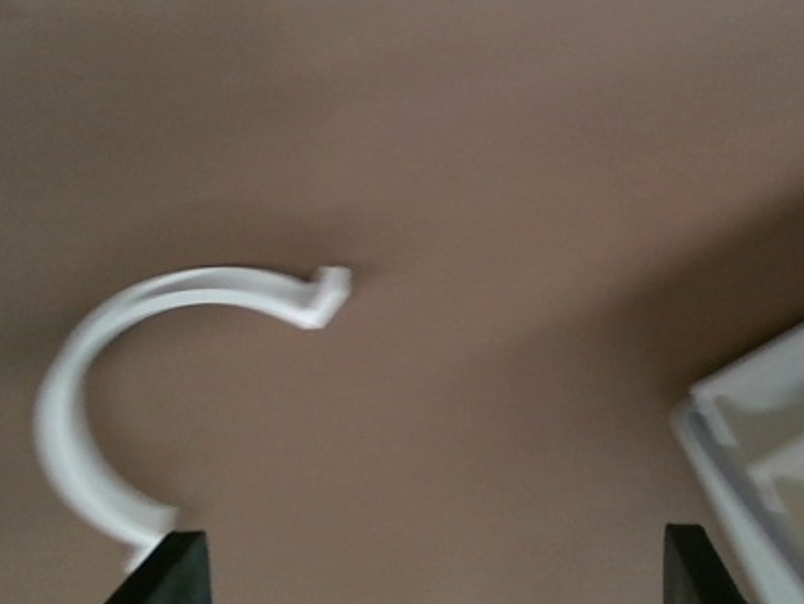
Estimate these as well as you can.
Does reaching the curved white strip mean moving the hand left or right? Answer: Left
